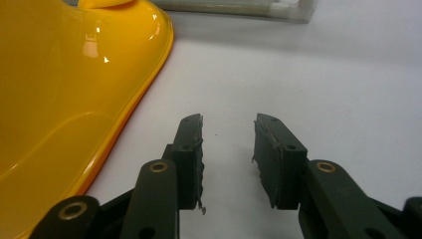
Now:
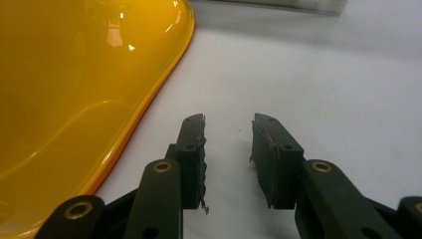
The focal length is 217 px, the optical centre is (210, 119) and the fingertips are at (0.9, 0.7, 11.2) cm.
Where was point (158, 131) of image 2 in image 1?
[141, 140]
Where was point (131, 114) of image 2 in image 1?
[114, 123]
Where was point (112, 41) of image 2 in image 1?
[89, 53]
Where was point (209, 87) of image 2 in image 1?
[189, 94]
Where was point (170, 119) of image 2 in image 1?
[153, 127]
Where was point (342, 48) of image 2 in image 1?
[311, 53]
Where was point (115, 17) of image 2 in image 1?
[92, 31]
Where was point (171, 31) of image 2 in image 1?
[151, 43]
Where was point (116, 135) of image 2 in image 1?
[99, 145]
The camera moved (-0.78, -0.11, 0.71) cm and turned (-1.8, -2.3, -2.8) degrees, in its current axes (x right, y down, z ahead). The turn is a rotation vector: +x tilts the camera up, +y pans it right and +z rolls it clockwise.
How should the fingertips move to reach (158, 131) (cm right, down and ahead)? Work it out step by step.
Match in image 1: (141, 140)
Lens distortion: small
With the camera's turn undone = (141, 140) rotated by (1.8, 2.3, 2.8) degrees = (150, 130)
Disparity in x = 150 - 158 = -8 px, too small to triangulate
Depth ≈ 14.1 cm
Right of the camera = (x - centre x) * depth / focal length = (158 - 210) * 14.1 / 217 = -3.4 cm
Down from the camera = (y - centre y) * depth / focal length = (131 - 119) * 14.1 / 217 = 0.8 cm
From the fingertips = (right, down, depth) - fingertips = (-3.4, 0.8, 14.1) - (0.9, 0.7, 11.2) = (-4.3, 0.1, 2.9) cm
Between the fingers? no
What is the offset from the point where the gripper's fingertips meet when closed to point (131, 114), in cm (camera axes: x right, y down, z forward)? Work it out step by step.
Match in image 1: (114, 123)
Lens distortion: small
With the camera's turn undone = (114, 123) rotated by (1.8, 2.3, 2.8) degrees = (124, 112)
Disparity in x = 124 - 131 = -7 px, too small to triangulate
Depth ≈ 14.3 cm
Right of the camera = (x - centre x) * depth / focal length = (131 - 210) * 14.3 / 217 = -5.2 cm
Down from the camera = (y - centre y) * depth / focal length = (114 - 119) * 14.3 / 217 = -0.3 cm
From the fingertips = (right, down, depth) - fingertips = (-5.2, -0.3, 14.3) - (0.9, 0.7, 11.2) = (-6.1, -1.0, 3.1) cm
Between the fingers? no
